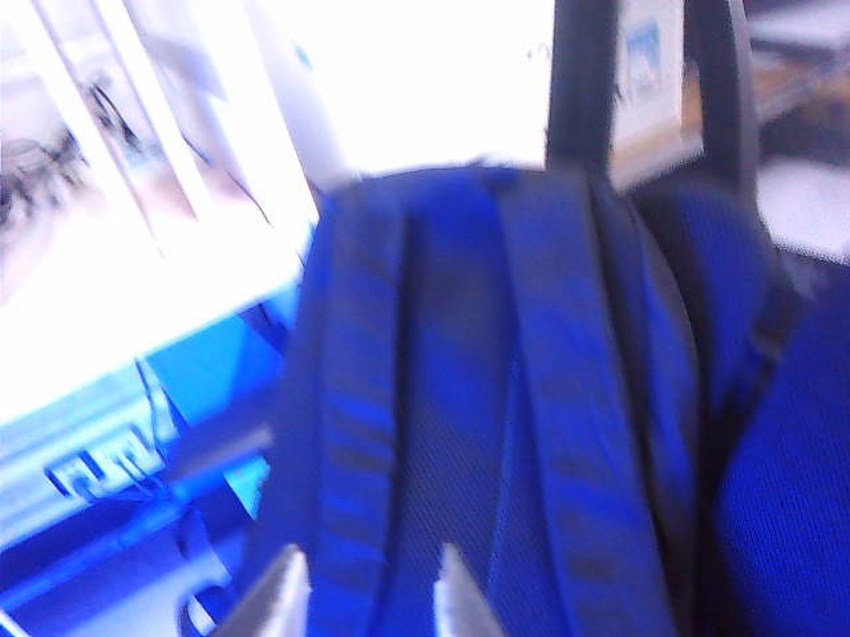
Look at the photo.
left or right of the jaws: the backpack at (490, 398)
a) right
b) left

a) right

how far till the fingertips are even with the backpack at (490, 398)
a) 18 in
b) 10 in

b) 10 in

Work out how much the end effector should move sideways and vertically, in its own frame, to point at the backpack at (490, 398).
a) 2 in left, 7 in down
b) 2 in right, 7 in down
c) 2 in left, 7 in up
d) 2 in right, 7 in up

b) 2 in right, 7 in down

